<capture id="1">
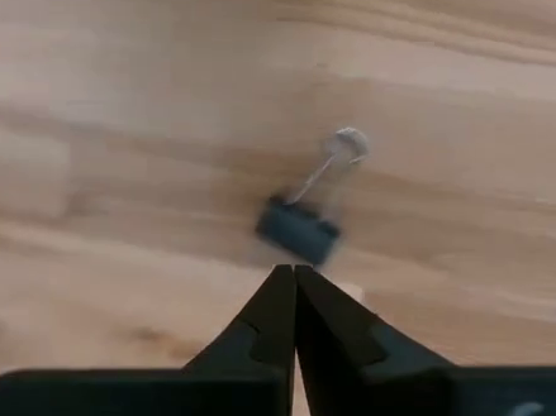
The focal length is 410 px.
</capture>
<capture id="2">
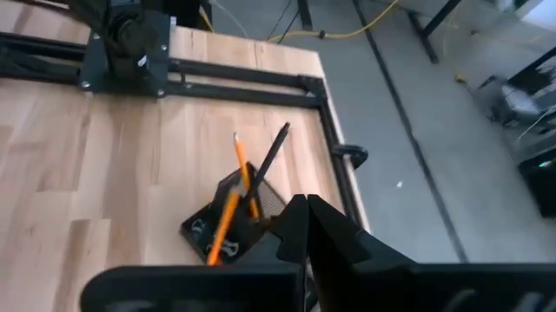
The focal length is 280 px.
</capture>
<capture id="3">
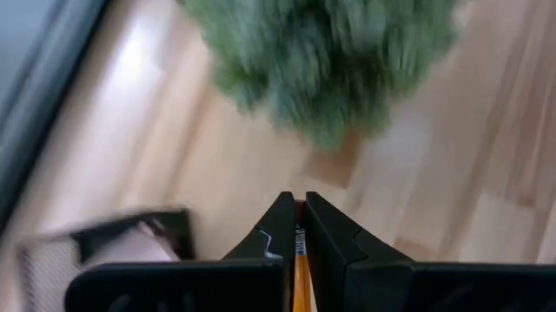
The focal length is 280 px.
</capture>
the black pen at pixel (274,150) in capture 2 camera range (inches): 15.1
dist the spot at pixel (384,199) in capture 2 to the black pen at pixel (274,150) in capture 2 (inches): 54.8
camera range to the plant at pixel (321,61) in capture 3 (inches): 4.5
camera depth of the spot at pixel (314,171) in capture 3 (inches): 8.6
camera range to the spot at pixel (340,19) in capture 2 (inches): 93.2
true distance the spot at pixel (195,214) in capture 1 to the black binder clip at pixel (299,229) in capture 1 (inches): 1.9
